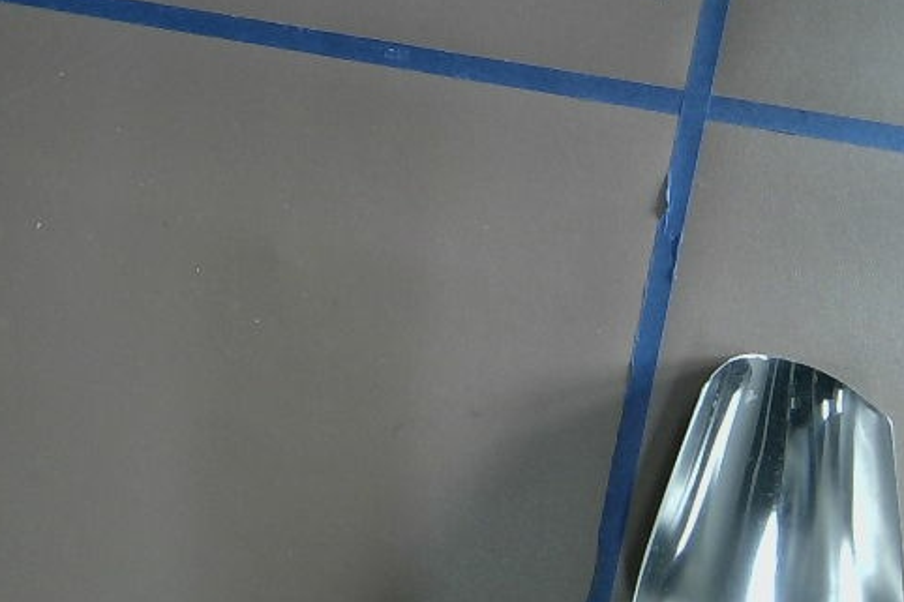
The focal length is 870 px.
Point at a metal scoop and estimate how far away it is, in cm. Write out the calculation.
Position in the image: (768, 593)
Edge pixels: (655, 525), (899, 525)
Apparent size = 899 - 655 = 244 px
Actual size ≈ 8.9 cm
Depth = focal length · actual size / apparent size = 870 · 8.9 / 244 = 31.7 cm
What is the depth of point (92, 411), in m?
0.362
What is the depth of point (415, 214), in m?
0.349
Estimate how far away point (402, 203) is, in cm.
35.0
